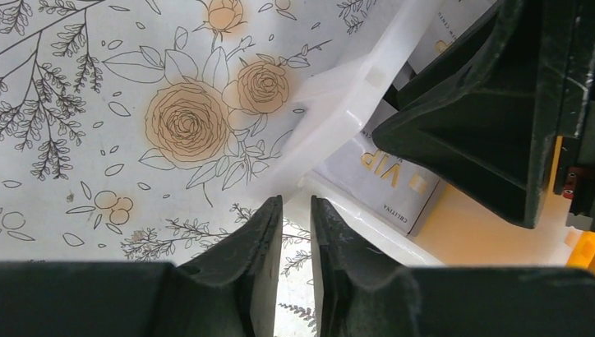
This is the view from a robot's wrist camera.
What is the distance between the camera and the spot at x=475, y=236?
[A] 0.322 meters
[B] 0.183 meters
B
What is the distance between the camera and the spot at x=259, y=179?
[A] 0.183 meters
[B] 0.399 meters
A
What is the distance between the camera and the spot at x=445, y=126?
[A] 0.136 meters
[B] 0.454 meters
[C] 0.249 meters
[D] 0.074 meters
A
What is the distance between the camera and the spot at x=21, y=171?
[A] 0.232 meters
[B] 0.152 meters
B
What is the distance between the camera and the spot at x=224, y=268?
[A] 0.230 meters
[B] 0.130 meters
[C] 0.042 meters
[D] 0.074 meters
D
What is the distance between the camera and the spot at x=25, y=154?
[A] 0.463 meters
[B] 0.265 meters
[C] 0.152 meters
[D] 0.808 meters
C
